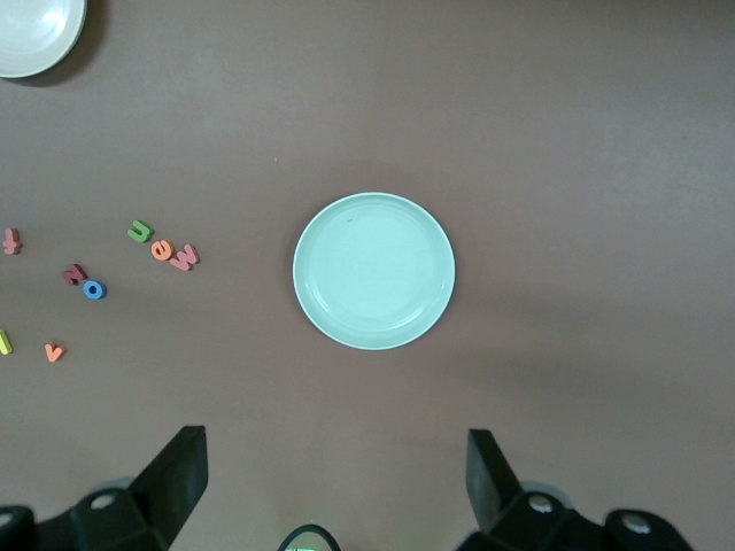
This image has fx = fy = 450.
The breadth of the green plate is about 198 millimeters.
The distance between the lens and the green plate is 566 millimeters.
